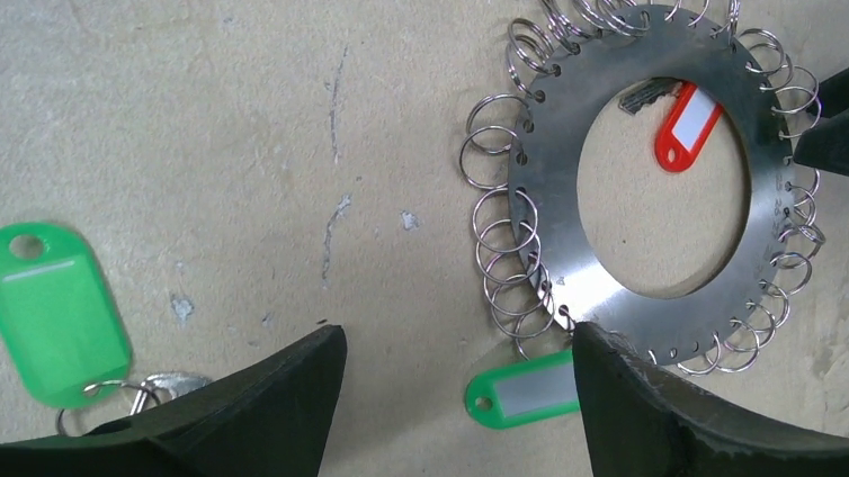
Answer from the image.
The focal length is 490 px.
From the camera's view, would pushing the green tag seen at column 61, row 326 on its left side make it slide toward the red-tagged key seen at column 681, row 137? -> yes
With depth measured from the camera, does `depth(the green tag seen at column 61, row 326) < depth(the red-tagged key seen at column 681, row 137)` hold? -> yes
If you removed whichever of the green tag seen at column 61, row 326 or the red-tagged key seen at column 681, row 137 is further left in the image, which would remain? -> the red-tagged key
